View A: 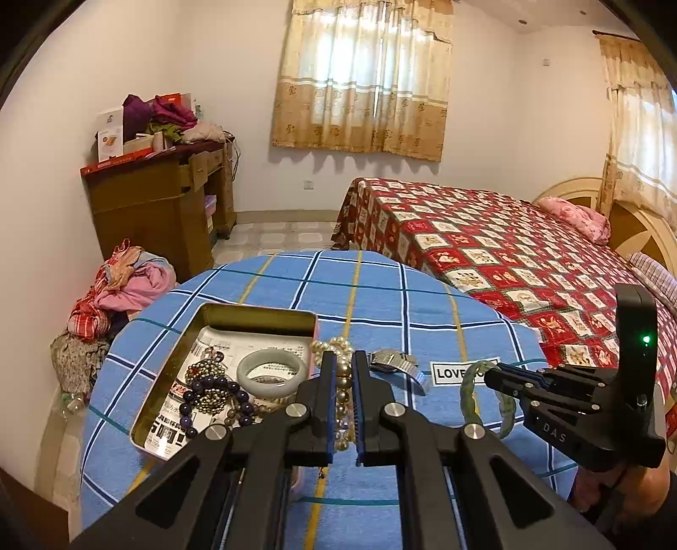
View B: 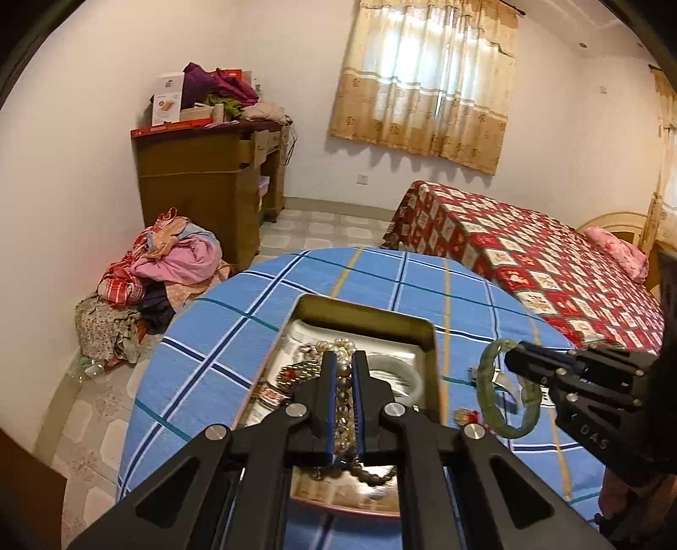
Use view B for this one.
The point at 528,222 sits 106 cm from the camera.
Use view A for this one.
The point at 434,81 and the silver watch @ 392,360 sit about 240 cm from each other.
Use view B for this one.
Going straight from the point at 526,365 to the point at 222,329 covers 28 cm.
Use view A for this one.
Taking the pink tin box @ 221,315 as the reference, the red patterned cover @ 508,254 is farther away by 31 cm.
